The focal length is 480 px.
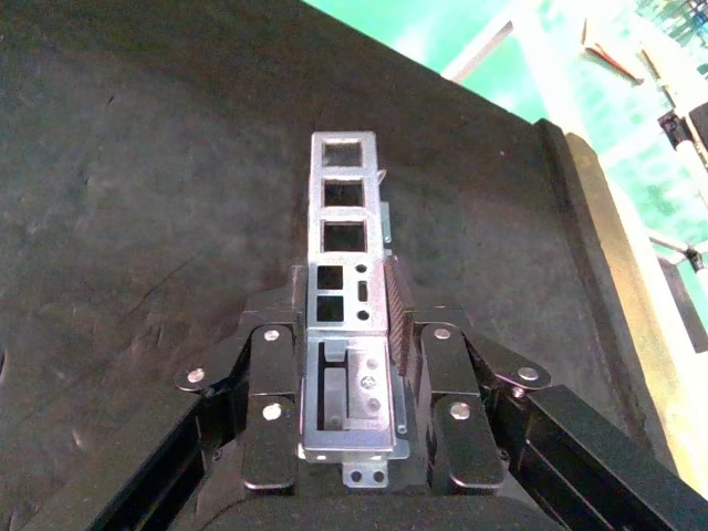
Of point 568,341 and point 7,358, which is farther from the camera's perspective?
point 568,341

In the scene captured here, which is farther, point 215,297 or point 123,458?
point 215,297

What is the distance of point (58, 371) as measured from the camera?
12.8 centimetres

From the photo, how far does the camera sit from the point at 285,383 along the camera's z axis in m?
0.102

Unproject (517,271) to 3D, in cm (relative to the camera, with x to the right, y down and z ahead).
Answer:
(9.0, 0.3, 27.4)

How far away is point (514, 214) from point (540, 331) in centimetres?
7.1

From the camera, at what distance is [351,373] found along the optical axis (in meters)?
0.145

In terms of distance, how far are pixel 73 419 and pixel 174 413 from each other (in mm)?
56

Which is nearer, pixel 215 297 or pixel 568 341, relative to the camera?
pixel 215 297

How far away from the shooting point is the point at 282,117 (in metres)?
0.213

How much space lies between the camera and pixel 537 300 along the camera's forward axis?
275 mm

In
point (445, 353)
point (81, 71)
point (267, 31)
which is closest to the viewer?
point (445, 353)

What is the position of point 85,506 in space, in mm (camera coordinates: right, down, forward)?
(-42, 38, 72)

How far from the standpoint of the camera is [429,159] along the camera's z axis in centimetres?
26.4

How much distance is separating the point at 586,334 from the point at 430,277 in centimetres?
11.9

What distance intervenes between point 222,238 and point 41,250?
0.059 metres

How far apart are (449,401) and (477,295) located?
15.7 cm

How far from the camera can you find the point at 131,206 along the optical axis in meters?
0.158

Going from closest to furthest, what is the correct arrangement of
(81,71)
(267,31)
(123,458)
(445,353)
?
(123,458) < (445,353) < (81,71) < (267,31)

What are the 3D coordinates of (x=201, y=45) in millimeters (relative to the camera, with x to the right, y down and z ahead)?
(-65, -93, 200)

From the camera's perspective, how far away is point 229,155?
18.9 centimetres

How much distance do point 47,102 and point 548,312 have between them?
0.258m

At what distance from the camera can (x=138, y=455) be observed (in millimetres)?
82
